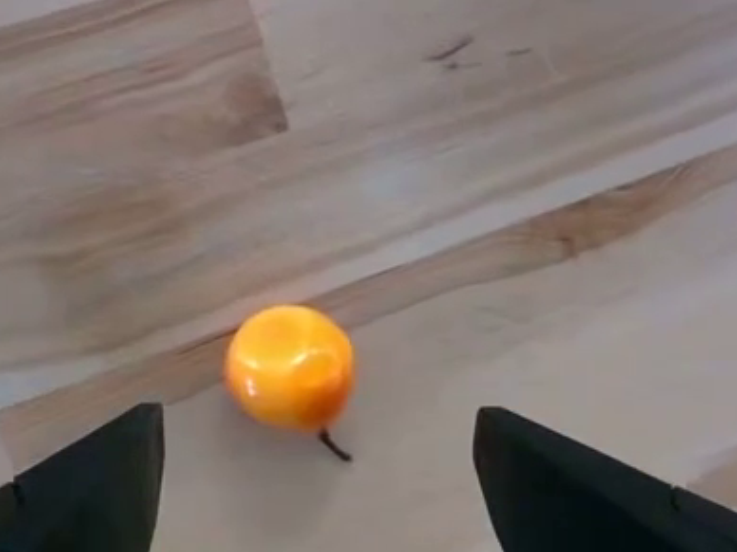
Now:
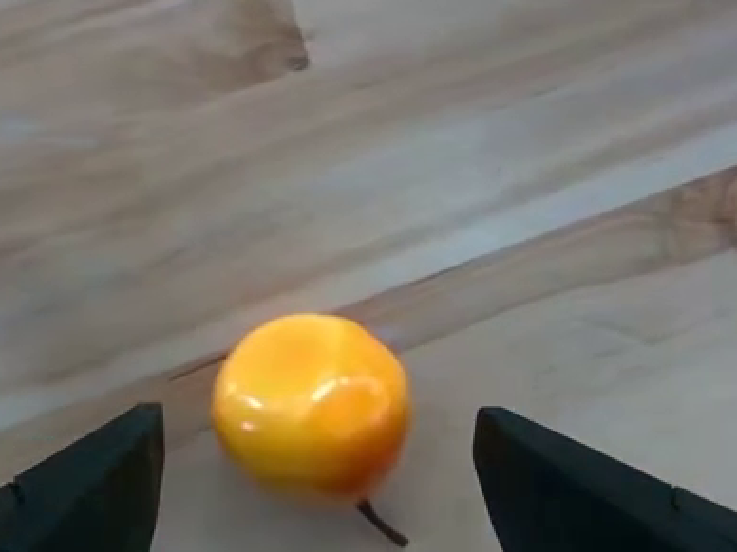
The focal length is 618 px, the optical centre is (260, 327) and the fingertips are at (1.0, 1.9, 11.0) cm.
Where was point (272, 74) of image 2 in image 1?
[261, 135]
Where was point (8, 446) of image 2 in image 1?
[73, 397]
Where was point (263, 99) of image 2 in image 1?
[254, 152]
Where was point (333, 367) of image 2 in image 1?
[306, 342]
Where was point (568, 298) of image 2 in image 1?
[463, 292]
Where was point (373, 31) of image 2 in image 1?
[332, 104]
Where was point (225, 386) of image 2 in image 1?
[233, 354]
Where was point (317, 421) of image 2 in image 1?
[295, 378]
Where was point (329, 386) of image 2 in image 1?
[303, 355]
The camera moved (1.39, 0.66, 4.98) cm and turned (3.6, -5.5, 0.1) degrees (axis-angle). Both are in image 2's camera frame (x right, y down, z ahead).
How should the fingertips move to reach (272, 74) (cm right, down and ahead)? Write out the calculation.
In image 1: (261, 135)
Lens distortion: small
Without the rotation = (261, 135) rotated by (-3.6, 5.5, -0.1) degrees = (320, 176)
Disparity in y = 176 - 74 = 102 px
Pixels from centre = 176 - 327 = -151 px
Depth = (focal length · move down - pixels from centre · move ahead) / disparity = (618 · 0.66 - (-151) · 4.98) / 102 = (407.88 - (-751.98)) / 102 = 1159.86 / 102 = 11.4 cm
Right of the camera = (x - centre x) · depth / focal length = (272 - 260) · 11.4 / 618 = 0.2 cm
Down from the camera = (y - centre y) · depth / focal length = (74 - 327) · 11.4 / 618 = -4.7 cm
Offset = (right, down, depth) - fingertips = (0.2, -4.7, 11.4) - (1.0, 1.9, 11.0) = (-0.8, -6.6, 0.4) cm
Between the fingers? no
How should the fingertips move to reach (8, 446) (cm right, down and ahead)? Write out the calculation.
In image 1: (73, 397)
Lens distortion: small
Without the rotation = (73, 397) rotated by (-3.6, 5.5, -0.1) degrees = (135, 435)
Disparity in x = 135 - 8 = 127 px
Pixels from centre = 135 - 260 = -125 px
Depth = (focal length · move right - pixels from centre · move ahead) / disparity = (618 · 1.39 - (-125) · 4.98) / 127 = (859.02 - (-622.5)) / 127 = 1481.52 / 127 = 11.7 cm
Right of the camera = (x - centre x) · depth / focal length = (8 - 260) · 11.7 / 618 = -4.8 cm
Down from the camera = (y - centre y) · depth / focal length = (446 - 327) · 11.7 / 618 = 2.3 cm
Offset = (right, down, depth) - fingertips = (-4.8, 2.3, 11.7) - (1.0, 1.9, 11.0) = (-5.8, 0.4, 0.7) cm
Between the fingers? no
